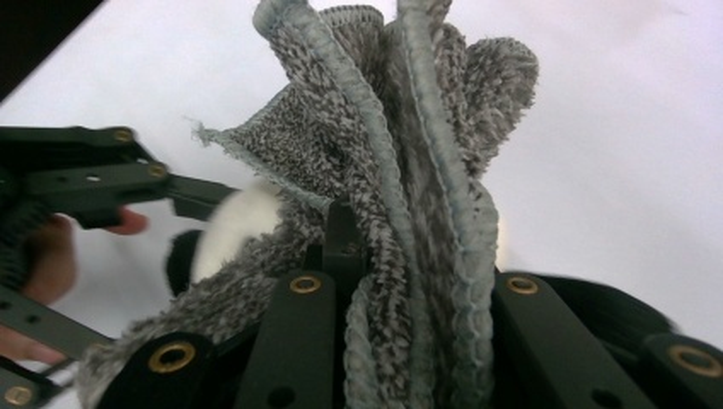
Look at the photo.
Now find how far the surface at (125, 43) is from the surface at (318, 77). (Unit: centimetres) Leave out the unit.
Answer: 29.6
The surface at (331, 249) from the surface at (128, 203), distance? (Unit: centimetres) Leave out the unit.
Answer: 12.0
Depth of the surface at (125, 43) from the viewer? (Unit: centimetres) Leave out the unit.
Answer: 29.8
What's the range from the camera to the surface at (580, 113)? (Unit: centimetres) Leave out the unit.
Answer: 20.7
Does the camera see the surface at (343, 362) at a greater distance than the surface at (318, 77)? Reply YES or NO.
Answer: NO
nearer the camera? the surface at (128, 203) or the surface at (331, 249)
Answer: surface at (331, 249)
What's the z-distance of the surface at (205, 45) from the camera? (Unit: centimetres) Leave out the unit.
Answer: 27.9
